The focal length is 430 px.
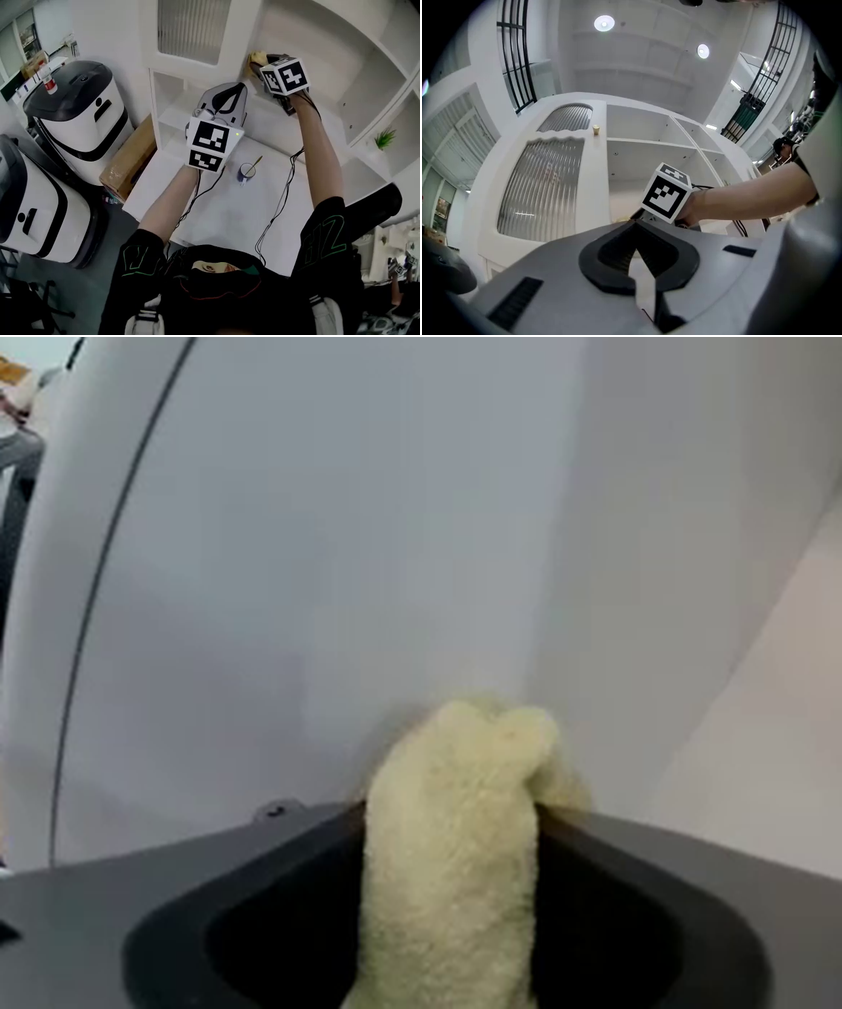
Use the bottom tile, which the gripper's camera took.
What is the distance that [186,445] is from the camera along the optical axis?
6.0cm

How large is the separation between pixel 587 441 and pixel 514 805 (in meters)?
0.081

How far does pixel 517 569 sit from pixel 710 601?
0.315ft

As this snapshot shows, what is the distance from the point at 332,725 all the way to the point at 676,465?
11.5cm

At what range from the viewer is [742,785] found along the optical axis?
0.578 ft

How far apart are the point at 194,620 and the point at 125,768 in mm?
42

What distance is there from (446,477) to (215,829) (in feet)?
0.341

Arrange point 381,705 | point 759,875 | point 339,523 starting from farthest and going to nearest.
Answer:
1. point 381,705
2. point 339,523
3. point 759,875

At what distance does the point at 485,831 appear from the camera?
81 mm

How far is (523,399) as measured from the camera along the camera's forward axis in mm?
75

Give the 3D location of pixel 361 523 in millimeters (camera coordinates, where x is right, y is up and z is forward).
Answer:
(-12, 28, 79)

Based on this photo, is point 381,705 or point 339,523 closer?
point 339,523

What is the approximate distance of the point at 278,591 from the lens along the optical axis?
0.081m

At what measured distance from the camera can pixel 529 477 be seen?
0.086m

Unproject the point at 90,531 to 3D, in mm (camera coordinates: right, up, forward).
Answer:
(-57, 22, 62)

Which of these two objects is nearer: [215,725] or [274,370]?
[274,370]

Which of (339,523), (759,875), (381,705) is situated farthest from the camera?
(381,705)

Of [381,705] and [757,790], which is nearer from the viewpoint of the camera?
[381,705]

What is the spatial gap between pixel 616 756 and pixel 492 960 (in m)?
0.115

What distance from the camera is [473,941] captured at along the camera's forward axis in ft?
0.263

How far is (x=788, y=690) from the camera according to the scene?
6.51 inches

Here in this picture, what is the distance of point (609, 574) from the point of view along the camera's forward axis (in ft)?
0.369

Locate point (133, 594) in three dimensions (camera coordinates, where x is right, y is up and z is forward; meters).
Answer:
(-0.052, 0.012, 0.071)
